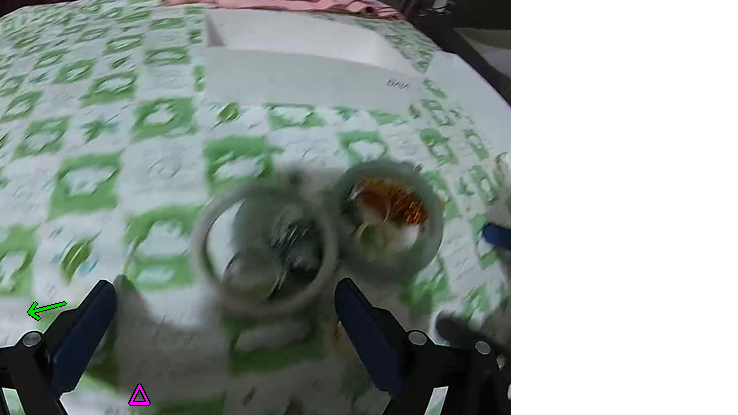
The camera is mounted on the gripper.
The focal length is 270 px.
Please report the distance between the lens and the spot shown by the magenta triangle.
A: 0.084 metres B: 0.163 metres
A
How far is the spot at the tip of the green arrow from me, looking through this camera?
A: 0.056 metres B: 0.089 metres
B
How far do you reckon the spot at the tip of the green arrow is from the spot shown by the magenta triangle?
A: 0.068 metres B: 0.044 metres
A
